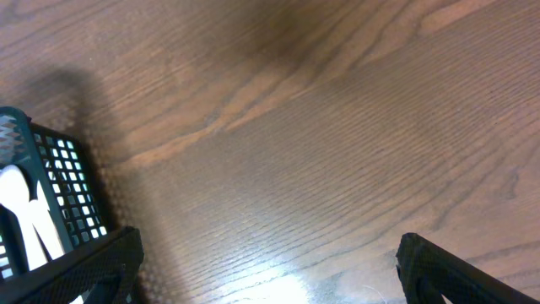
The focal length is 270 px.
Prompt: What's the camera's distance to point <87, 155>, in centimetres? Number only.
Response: 31.3

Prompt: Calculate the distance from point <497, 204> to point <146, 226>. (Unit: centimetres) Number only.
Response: 36.1

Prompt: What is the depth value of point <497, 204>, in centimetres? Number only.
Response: 26.3

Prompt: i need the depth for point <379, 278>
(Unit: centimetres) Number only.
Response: 27.3

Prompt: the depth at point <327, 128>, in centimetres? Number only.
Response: 28.4

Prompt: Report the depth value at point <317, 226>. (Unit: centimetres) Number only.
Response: 28.1

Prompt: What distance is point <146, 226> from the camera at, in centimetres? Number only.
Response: 30.2

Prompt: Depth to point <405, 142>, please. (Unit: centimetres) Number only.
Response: 27.5

